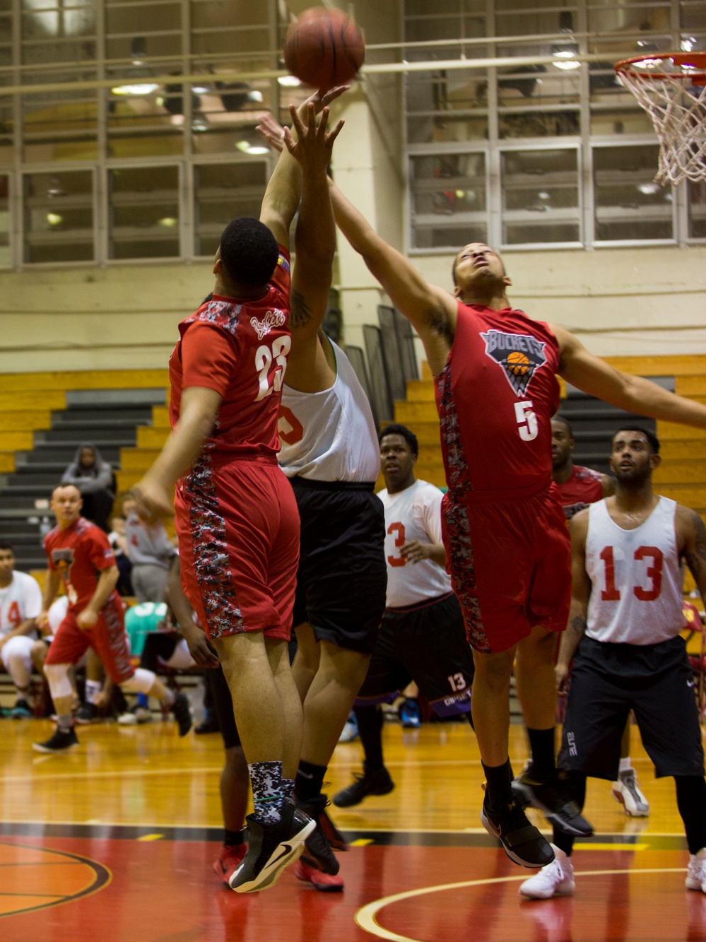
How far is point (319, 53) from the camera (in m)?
4.512
